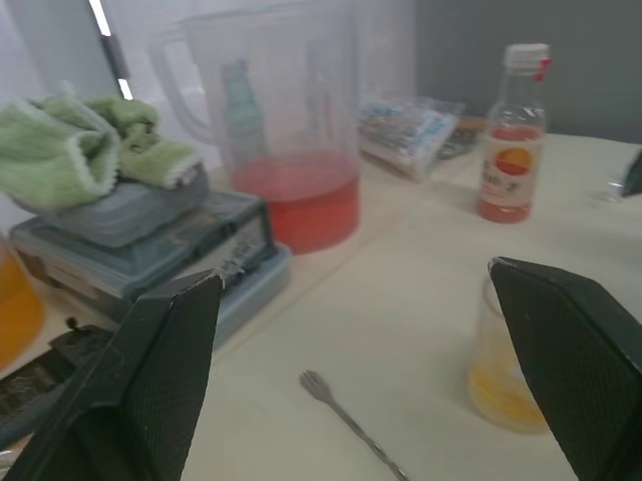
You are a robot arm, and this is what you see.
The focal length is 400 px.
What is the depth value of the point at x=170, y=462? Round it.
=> 0.07 m
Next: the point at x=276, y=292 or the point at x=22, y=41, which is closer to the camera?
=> The point at x=276, y=292
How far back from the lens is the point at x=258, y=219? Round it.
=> 0.40 m
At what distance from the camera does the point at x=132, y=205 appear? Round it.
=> 0.34 m
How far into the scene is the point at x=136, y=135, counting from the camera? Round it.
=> 0.34 m
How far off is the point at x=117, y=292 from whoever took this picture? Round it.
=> 0.30 m
